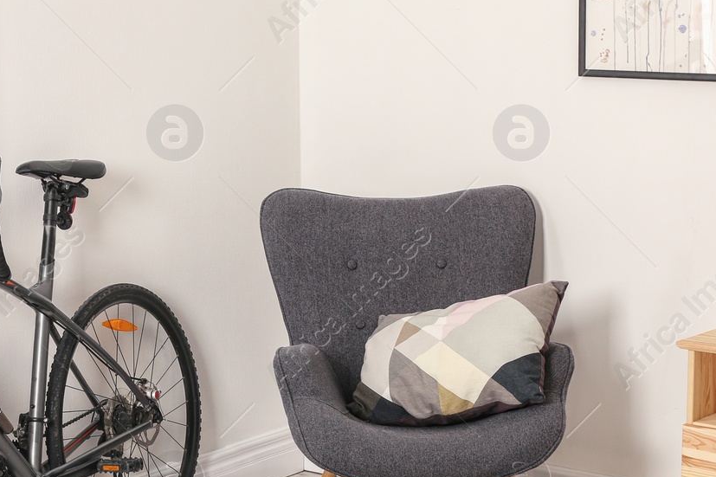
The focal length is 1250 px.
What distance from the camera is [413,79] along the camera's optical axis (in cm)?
367

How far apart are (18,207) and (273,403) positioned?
118cm

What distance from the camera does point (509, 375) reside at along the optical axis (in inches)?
116

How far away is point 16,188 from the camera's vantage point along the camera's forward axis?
3068mm

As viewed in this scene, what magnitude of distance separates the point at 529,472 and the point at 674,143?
1019 millimetres

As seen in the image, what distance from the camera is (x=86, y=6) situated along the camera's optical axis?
3.24 meters

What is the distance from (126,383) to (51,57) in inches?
33.1

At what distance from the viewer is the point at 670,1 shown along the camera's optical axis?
10.4 ft

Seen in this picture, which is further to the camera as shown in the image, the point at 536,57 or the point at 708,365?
the point at 536,57

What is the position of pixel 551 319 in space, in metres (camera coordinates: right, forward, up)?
(0.48, 3.05, -0.20)

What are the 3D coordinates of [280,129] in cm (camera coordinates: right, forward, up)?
(-24, 386, 33)

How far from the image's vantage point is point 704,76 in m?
3.14

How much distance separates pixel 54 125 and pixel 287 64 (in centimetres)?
93

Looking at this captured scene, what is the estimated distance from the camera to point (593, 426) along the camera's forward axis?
3.45 meters

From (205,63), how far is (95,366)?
0.95 meters

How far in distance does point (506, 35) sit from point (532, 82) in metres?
0.16

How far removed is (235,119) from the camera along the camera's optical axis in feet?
12.1

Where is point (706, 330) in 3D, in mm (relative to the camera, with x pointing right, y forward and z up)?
(898, 3202, -237)

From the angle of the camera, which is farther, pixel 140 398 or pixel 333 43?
pixel 333 43

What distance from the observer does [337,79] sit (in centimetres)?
384
